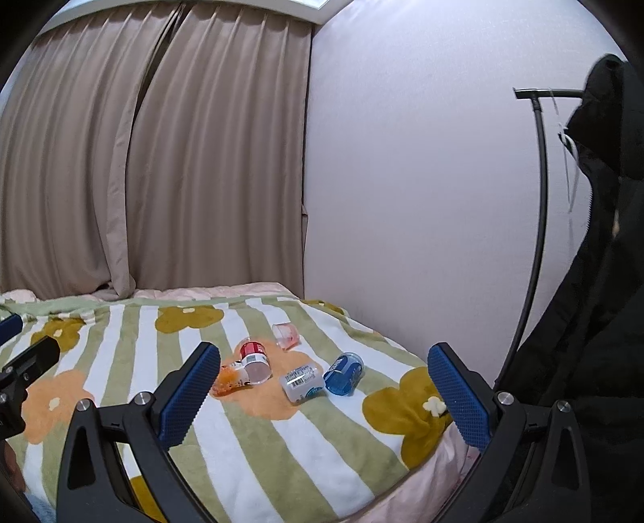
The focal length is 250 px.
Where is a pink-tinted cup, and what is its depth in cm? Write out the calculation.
Location: (287, 336)
Endpoints: (281, 323), (291, 347)
Size in the image = √((291 - 281)² + (347 - 323)²) = 26 px
True size ≈ 6.9 cm
Distance from the camera = focal length × true size / size in the image = 250 × 6.9 / 26 = 66.3 cm
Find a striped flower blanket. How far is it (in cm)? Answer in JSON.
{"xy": [258, 456], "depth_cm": 29.2}
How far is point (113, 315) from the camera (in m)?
0.631
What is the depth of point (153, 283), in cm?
103.5
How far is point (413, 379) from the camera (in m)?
0.454
